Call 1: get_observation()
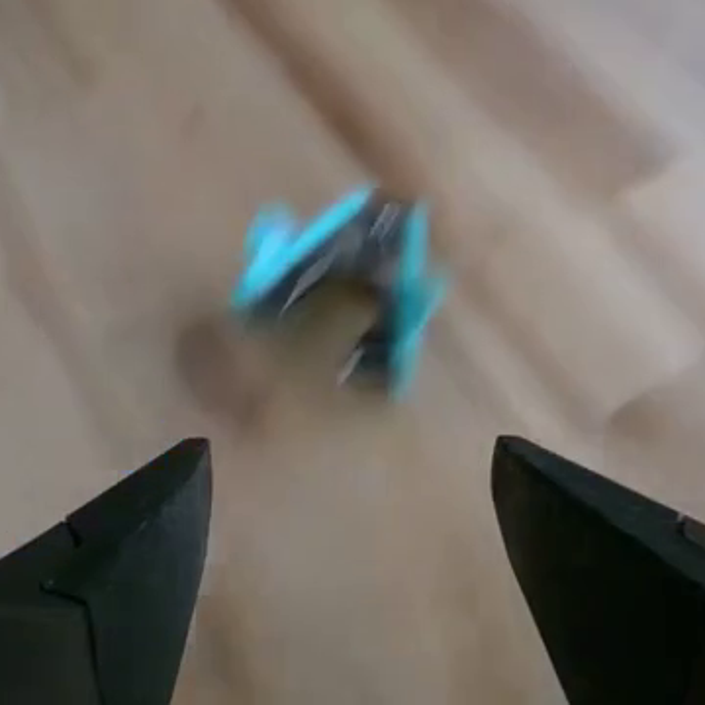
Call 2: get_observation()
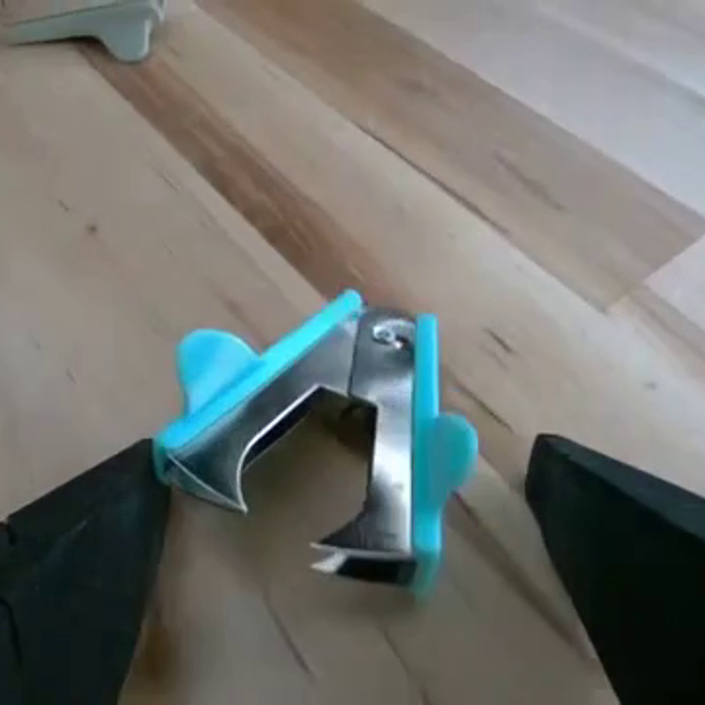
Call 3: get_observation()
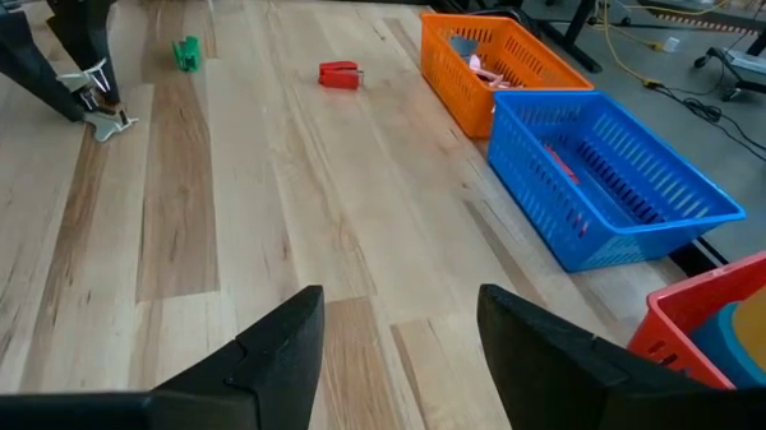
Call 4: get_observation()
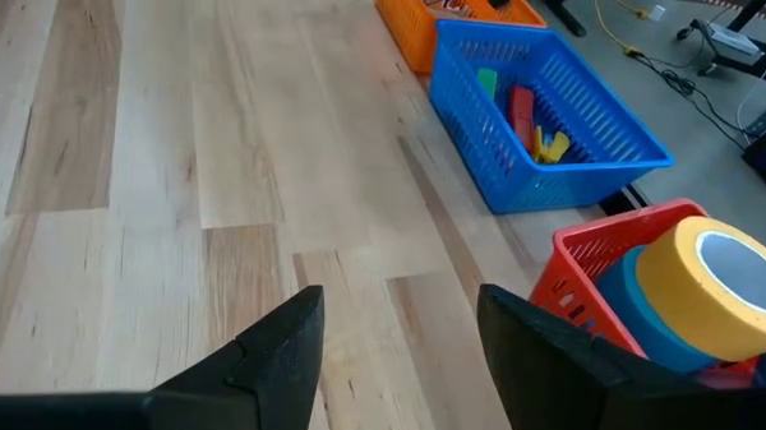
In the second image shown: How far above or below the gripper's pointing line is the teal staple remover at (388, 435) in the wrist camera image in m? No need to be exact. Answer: up 0.01
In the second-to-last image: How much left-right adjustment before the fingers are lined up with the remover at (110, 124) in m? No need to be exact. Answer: left 0.20
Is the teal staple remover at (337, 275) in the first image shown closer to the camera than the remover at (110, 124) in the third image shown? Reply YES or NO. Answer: YES
